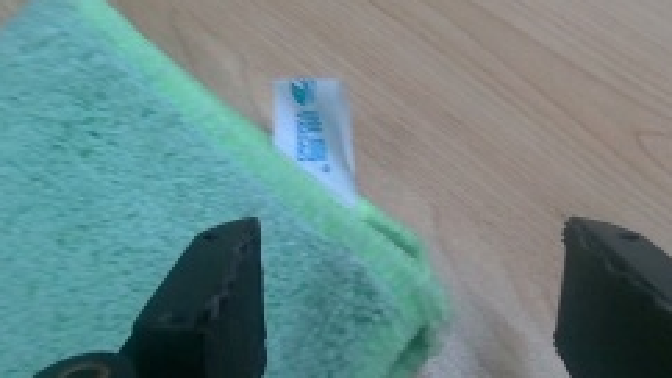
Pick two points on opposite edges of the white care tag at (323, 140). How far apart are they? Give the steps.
True size ≈ 1.9 cm
Opposite edges: (276, 145), (351, 138)
Size in the image = √((351 - 276)² + (145 - 138)²) = 75 px
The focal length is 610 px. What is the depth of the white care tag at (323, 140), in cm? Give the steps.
Distance from the camera = focal length × true size / size in the image = 610 × 1.9 / 75 = 15.5 cm
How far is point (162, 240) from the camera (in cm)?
13.3
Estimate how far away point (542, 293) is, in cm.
13.5
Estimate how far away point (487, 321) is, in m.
0.13
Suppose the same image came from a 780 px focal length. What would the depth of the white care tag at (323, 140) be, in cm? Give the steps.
Distance from the camera = focal length × true size / size in the image = 780 × 1.9 / 75 = 19.8 cm
